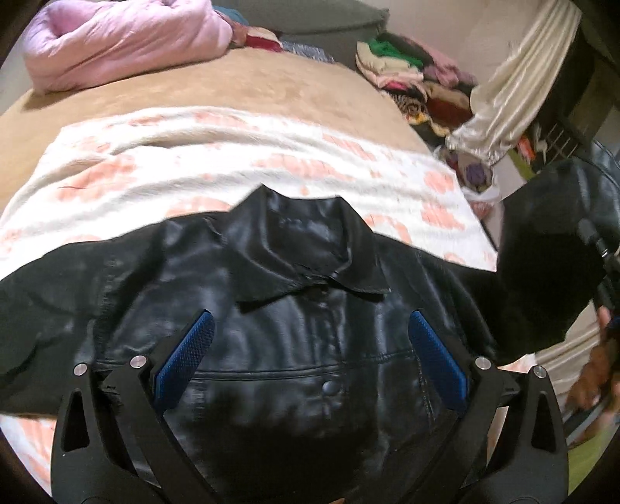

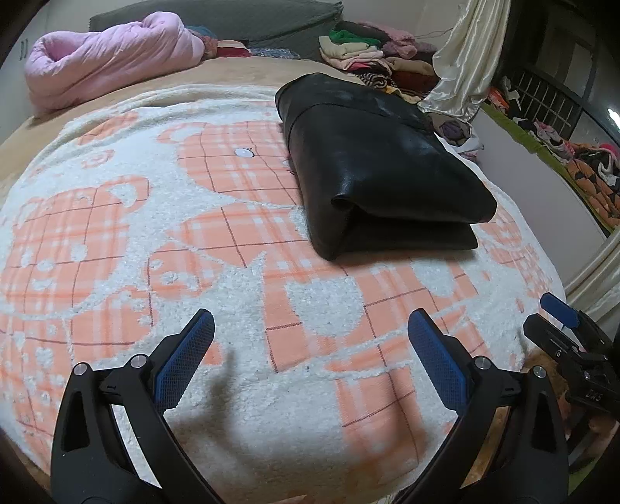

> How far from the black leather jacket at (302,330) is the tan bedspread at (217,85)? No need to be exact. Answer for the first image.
67 cm
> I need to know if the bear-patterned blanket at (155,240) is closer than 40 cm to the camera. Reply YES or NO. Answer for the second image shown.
YES
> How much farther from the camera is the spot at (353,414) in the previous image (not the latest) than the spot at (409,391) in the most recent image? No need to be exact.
5 cm
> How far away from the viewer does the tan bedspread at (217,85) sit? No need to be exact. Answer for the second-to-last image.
53 cm
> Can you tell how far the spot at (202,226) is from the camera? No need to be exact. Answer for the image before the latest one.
24 cm
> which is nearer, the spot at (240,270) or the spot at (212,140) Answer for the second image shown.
The spot at (240,270)
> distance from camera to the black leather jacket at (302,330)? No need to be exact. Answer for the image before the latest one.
22 cm
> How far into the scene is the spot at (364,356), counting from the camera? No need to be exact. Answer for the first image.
23 cm
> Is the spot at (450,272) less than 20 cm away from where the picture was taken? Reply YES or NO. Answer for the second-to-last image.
NO
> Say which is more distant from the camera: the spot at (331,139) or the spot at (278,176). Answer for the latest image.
The spot at (278,176)
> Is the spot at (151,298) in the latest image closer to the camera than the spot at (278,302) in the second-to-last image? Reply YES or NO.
YES
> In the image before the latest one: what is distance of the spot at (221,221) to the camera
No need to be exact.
25 cm
